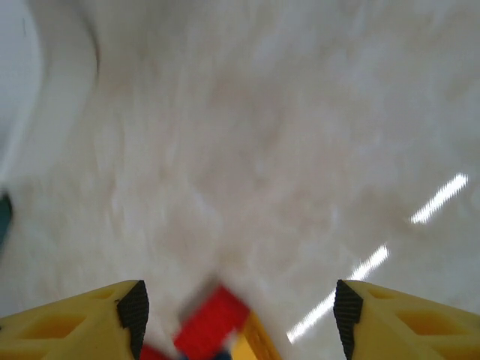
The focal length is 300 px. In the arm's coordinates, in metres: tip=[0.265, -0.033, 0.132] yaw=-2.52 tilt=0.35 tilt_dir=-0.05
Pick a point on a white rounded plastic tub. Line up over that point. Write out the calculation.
White rounded plastic tub: pixel (47, 49)
Going straight down, the gripper lands at: (289, 193)
Error right in the image ~ -0.131 m
Error up in the image ~ 0.092 m
Image right, in the arm's axes = (cos(yaw), sin(yaw)) = (cos(-2.52), sin(-2.52)) = (-0.813, -0.582)
Image up, in the arm's axes = (-sin(yaw), cos(yaw)) = (0.582, -0.813)
Move = error right * image right + error up * image up = -0.131 * (-0.813, -0.582) + 0.092 * (0.582, -0.813) = (0.160, 0.001) m
Target = tip + move = (0.265, -0.033) + (0.160, 0.001) = (0.425, -0.032) m
Distance to move = sqrt(0.160**2 + 0.001**2) = 0.160 m
Lined up to begin with (within 0.02 m)? 0.160 >= 0.02, so no
